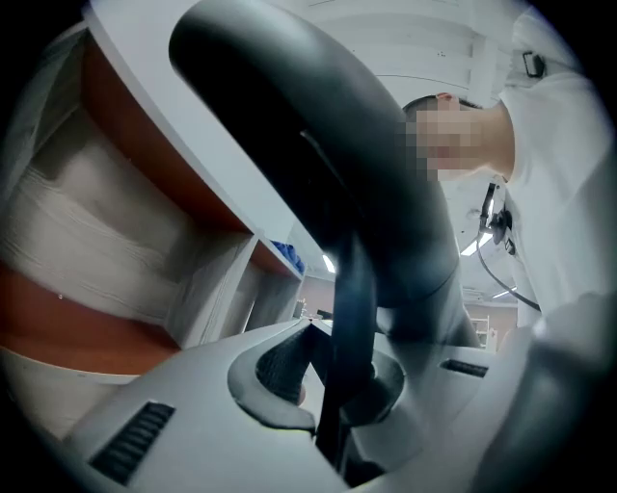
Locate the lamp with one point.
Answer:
(347,319)

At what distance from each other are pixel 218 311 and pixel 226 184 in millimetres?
265

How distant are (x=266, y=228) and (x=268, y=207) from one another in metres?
0.07

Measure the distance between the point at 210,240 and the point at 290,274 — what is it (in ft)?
0.69

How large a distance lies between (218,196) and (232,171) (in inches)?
8.84

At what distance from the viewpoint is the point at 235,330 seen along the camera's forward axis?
13.99 inches

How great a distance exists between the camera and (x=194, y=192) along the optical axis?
132mm

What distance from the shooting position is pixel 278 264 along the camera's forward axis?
1.017ft

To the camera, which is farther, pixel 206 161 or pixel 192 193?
pixel 206 161

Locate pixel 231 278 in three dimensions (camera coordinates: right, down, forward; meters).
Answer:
(-0.103, 0.043, 0.181)

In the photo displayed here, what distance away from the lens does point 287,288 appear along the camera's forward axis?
0.42m

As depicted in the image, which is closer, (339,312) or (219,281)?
(339,312)

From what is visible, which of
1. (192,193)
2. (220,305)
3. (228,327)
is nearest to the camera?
(192,193)

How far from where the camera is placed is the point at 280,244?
0.30 metres

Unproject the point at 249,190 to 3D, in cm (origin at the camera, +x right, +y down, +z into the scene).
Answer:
(-15.7, -15.3, 36.1)

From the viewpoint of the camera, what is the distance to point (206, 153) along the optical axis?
0.23m

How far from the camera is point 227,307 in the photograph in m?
0.17

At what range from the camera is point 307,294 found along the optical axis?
5104 millimetres
